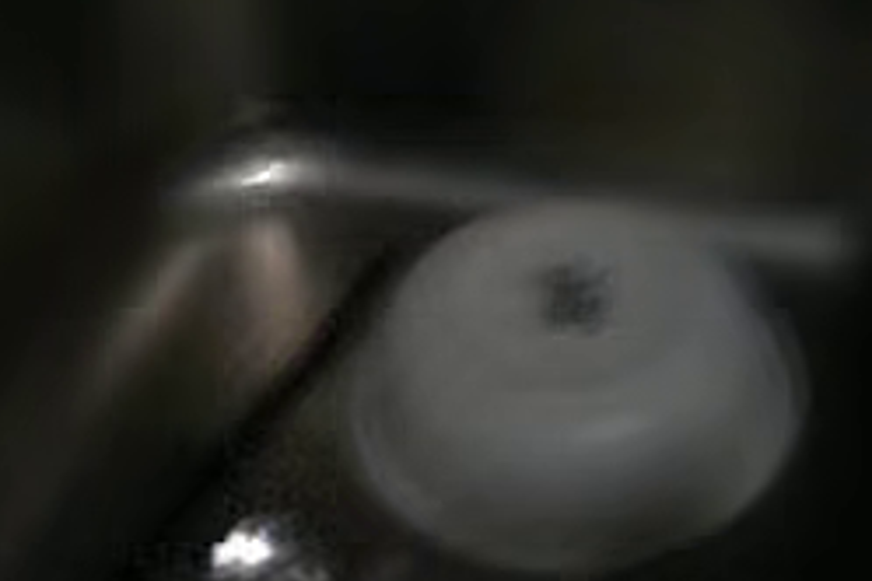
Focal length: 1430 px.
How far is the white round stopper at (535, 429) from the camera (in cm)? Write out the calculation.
Actual size ≈ 13.9 cm
Endpoints: (423, 537), (717, 256)
Apparent size = √((717 − 423)² + (537 − 256)²) = 407 px
Depth = focal length × actual size ÷ apparent size = 1430 × 13.9 ÷ 407 = 48.8 cm
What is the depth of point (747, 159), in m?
0.50
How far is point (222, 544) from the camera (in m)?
0.47
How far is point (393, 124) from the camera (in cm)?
54.0
